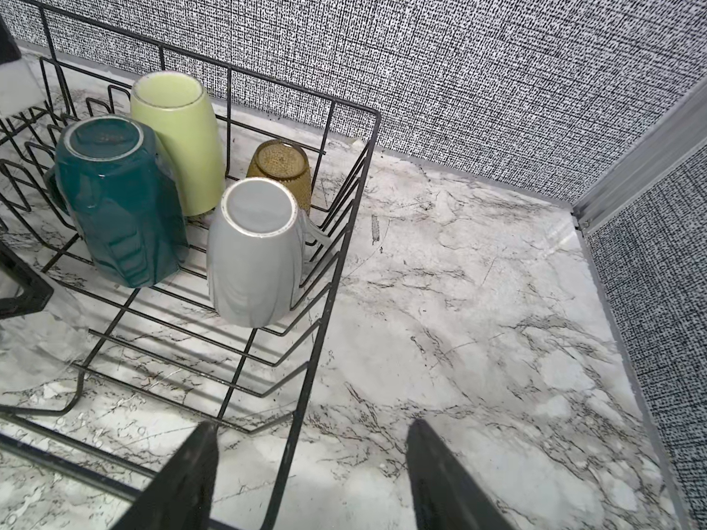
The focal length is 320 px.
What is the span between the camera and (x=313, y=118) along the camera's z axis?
517mm

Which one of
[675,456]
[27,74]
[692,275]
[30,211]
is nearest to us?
[27,74]

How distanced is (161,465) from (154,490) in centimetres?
21.0

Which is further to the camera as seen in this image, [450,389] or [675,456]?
[675,456]

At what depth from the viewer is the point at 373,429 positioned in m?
0.28

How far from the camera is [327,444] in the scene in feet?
0.87

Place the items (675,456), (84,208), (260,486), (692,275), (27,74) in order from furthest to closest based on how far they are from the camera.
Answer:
(692,275)
(675,456)
(260,486)
(84,208)
(27,74)

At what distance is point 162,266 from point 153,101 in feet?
0.42

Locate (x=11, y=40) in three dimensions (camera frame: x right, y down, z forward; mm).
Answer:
(-170, -105, 135)

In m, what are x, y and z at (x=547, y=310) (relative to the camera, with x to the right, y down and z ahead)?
(0.220, 0.048, 0.410)

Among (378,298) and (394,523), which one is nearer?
(394,523)

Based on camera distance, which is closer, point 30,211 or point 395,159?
point 30,211

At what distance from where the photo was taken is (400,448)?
0.28 meters

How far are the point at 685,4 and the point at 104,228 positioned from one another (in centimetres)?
60.6

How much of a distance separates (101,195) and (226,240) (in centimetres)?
8.5

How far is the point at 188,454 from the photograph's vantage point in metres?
0.07

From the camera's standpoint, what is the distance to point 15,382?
19.8 cm

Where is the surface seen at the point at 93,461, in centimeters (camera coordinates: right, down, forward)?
(-18.8, 13.3, 21.1)

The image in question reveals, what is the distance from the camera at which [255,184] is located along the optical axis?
222mm

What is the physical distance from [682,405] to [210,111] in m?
0.57

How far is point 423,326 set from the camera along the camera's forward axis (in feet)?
1.15

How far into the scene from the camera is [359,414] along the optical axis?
28.4 cm

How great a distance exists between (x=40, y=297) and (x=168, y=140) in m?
0.14
